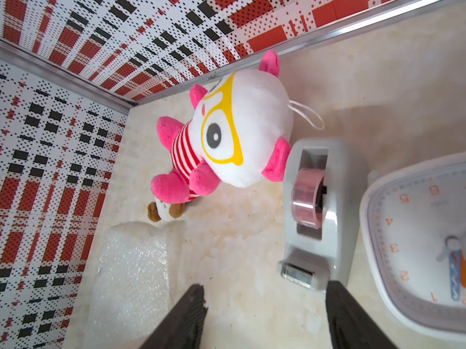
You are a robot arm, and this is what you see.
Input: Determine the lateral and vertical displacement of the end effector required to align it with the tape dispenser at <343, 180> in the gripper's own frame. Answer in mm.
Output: 59 mm right, then 21 mm up
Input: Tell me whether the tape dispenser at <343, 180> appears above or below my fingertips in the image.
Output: above
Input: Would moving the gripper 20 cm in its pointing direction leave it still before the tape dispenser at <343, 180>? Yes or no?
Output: no
